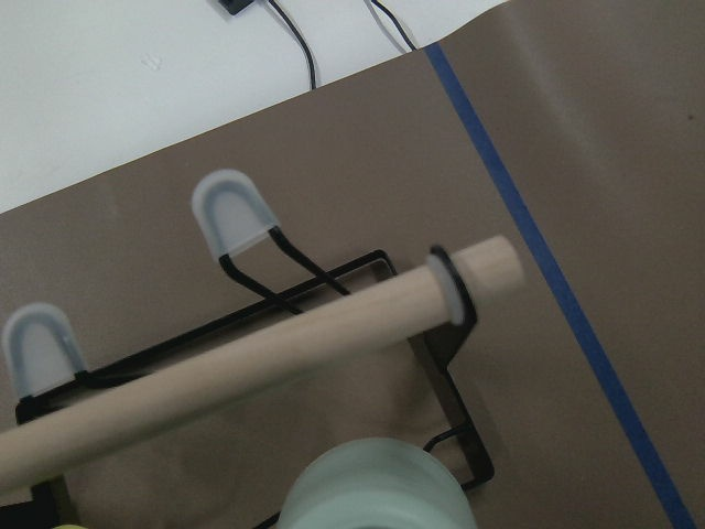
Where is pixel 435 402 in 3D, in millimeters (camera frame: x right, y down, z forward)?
(45, 73, 275)

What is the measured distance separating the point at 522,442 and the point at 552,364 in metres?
0.044

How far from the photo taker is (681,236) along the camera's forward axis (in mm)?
288

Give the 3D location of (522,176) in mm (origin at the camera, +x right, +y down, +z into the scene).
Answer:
(102, -54, 307)

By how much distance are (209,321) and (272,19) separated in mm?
299

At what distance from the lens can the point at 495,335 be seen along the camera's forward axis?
28.2cm

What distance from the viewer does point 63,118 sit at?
0.450 m

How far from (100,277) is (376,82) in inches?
8.44

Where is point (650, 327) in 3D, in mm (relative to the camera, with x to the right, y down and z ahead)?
(161, 33, 276)

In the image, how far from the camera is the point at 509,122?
0.318 m

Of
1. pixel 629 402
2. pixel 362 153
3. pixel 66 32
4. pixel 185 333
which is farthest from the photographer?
pixel 66 32

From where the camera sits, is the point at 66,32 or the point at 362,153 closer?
the point at 362,153

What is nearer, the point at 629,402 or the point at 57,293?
the point at 629,402

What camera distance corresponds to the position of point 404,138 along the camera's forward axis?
322 mm

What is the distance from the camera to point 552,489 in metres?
0.258

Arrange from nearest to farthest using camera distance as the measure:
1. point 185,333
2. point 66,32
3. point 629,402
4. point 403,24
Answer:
point 629,402 → point 185,333 → point 403,24 → point 66,32

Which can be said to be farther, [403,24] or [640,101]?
[403,24]

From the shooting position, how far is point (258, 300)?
301 millimetres

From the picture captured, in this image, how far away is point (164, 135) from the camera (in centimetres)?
43.4

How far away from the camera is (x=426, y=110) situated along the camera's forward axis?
0.326 m

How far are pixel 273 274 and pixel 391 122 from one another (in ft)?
0.402

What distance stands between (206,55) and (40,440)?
41.9cm

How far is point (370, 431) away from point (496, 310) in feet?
0.315
